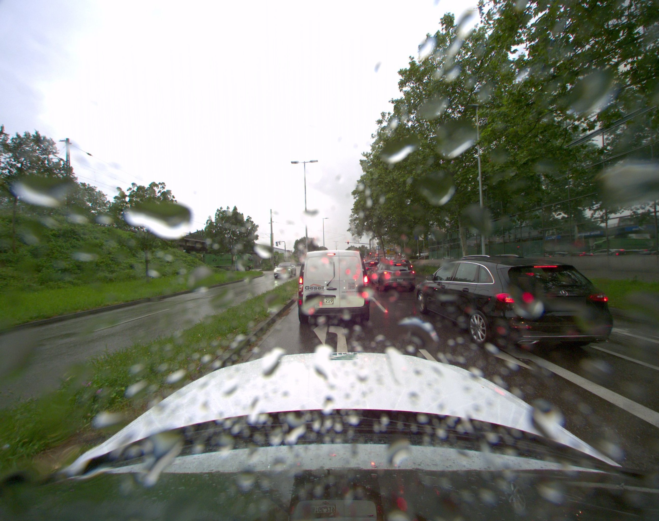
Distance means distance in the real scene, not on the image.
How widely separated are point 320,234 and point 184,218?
17.4 meters

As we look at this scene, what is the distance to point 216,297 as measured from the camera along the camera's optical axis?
12.5 m

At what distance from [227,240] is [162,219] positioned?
1580 cm

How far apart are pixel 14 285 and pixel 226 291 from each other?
32.8 feet

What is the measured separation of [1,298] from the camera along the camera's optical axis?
35.7ft

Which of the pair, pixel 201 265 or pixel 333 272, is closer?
pixel 333 272

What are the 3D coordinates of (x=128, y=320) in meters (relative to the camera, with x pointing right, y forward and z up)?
(-6.40, 7.65, -1.89)

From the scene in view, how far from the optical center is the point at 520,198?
15.5 metres

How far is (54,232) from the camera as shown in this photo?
1978 cm

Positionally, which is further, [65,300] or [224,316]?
[65,300]

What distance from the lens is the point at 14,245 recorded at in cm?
1642

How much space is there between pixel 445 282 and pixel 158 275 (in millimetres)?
24962

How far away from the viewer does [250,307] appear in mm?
7116

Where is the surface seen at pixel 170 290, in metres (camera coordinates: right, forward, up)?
(-9.88, 14.90, -1.85)

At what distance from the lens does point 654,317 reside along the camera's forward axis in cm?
579

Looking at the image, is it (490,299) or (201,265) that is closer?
(490,299)

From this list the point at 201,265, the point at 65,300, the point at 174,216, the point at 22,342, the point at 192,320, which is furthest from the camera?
the point at 201,265

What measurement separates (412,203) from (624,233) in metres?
13.3

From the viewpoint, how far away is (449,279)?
5.55m

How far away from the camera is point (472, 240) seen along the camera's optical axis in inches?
1330

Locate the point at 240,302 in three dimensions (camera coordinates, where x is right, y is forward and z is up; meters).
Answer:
(-3.40, 8.98, -1.55)

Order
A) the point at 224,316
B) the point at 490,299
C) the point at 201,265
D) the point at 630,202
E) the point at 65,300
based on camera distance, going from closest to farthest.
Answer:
the point at 490,299 → the point at 224,316 → the point at 65,300 → the point at 630,202 → the point at 201,265

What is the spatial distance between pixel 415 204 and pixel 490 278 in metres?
18.2
